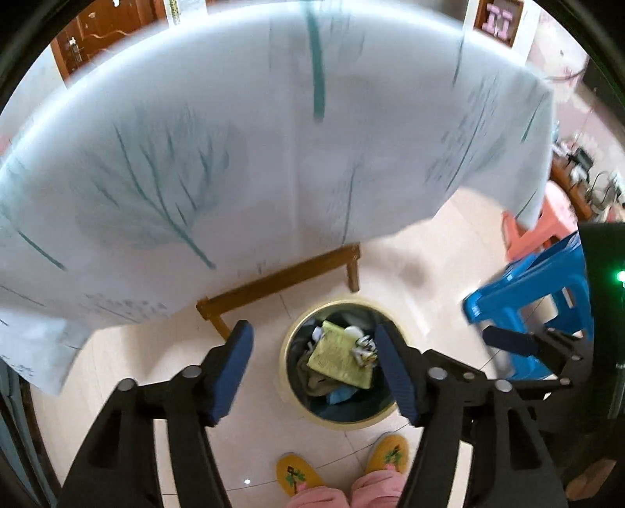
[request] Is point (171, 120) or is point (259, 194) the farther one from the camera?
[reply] point (259, 194)
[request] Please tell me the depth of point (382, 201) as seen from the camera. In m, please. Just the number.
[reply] 0.178
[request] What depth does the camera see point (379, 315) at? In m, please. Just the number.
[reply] 0.435
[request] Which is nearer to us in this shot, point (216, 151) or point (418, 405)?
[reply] point (418, 405)
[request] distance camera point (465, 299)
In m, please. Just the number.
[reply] 0.673
